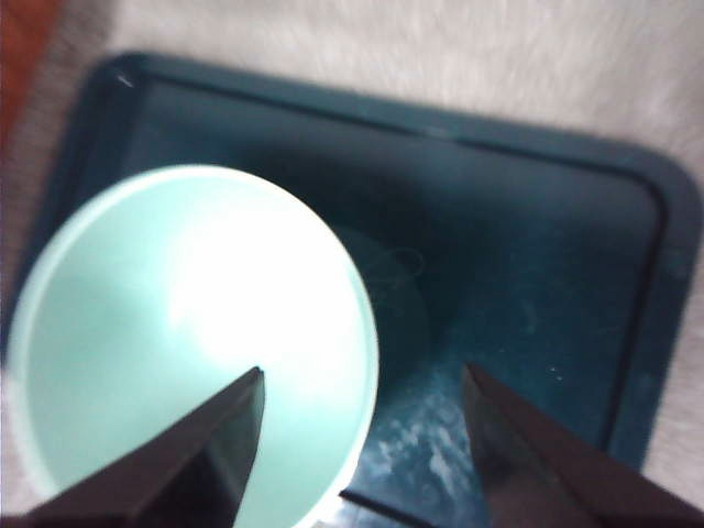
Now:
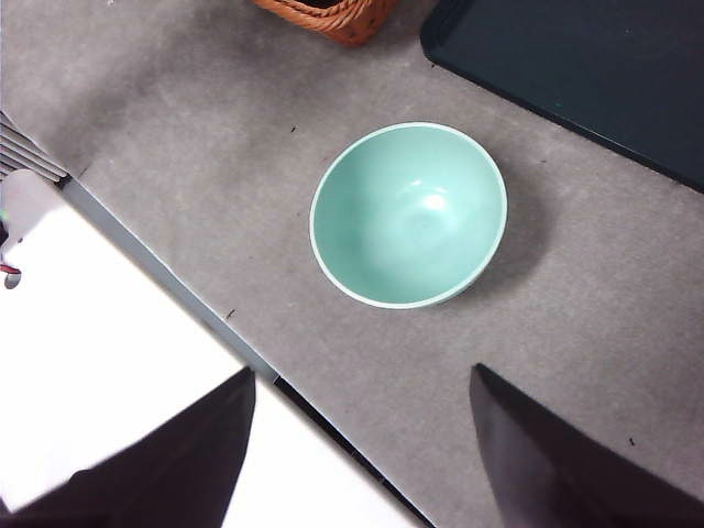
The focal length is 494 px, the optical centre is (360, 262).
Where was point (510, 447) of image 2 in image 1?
on the gripper
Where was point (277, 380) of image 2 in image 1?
out of view
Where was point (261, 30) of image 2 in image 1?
out of view
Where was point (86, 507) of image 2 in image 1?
on the gripper
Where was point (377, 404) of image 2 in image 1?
out of view
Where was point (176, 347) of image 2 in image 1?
out of view
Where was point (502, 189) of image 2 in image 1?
out of view
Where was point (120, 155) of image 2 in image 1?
out of view
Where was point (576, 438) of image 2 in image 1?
on the gripper
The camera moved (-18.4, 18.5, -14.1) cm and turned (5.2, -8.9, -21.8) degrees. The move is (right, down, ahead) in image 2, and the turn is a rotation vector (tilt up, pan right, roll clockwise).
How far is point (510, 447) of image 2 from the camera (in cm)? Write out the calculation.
Match in image 1: it moves with the camera, so can't triangulate
Depth by eye ≈ 9.5 cm
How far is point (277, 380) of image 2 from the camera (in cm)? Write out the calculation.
Match in image 1: out of view, so can't triangulate
Depth by eye ≈ 35.2 cm
